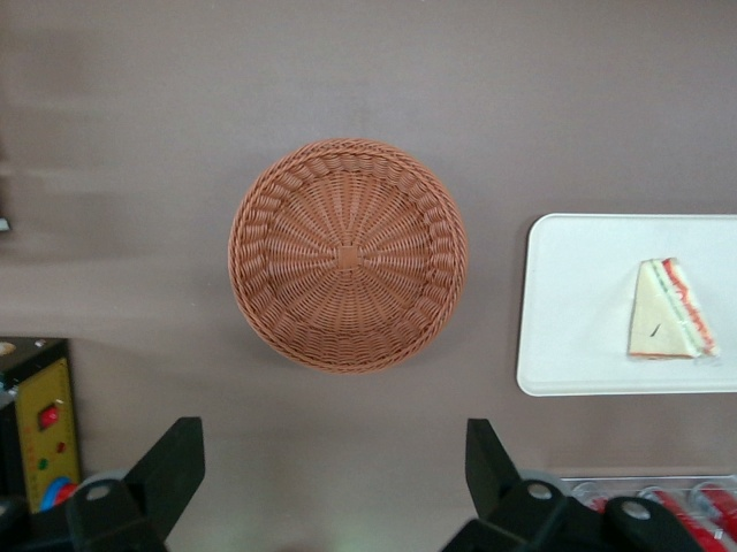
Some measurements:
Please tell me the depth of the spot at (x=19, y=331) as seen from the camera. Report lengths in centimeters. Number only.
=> 59.8
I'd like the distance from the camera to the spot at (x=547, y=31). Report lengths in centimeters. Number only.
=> 55.7
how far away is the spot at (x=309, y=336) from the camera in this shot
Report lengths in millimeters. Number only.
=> 600
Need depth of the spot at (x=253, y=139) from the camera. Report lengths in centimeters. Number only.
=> 56.4
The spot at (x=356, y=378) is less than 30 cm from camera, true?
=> No.
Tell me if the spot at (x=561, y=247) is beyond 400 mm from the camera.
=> Yes.
